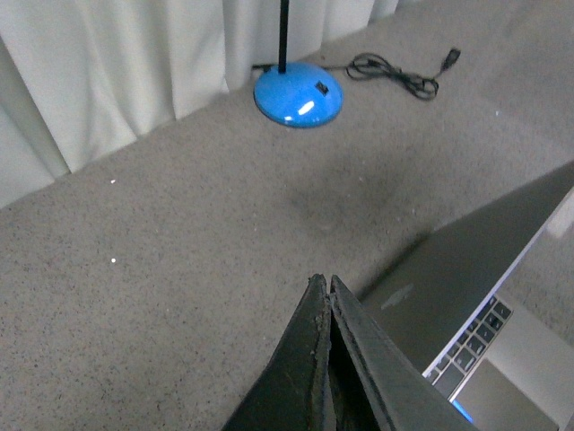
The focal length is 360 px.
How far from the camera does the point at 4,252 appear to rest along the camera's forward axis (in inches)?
15.86

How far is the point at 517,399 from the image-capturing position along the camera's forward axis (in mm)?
353

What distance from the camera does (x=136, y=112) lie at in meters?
0.482

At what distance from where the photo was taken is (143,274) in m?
0.402

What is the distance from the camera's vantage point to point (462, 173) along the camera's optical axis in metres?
0.517

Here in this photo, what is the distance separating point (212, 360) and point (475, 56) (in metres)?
0.709

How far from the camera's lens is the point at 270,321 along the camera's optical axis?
384 mm

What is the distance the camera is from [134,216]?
0.441 meters

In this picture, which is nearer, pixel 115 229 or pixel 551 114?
pixel 115 229

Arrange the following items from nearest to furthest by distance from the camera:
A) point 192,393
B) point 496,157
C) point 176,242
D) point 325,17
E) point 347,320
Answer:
point 347,320
point 192,393
point 176,242
point 496,157
point 325,17

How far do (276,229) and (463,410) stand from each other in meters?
0.273

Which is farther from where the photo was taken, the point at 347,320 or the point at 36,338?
the point at 36,338

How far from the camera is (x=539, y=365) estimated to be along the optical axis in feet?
1.223

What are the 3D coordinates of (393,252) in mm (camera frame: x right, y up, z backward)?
(131, -40, -440)

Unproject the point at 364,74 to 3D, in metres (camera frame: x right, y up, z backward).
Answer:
(0.135, 0.253, -0.617)

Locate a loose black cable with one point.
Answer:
(401, 75)

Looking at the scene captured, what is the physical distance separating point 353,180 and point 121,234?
30.8 cm

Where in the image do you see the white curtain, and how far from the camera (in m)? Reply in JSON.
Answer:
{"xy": [134, 72], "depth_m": 0.438}

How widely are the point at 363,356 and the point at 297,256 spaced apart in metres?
0.361
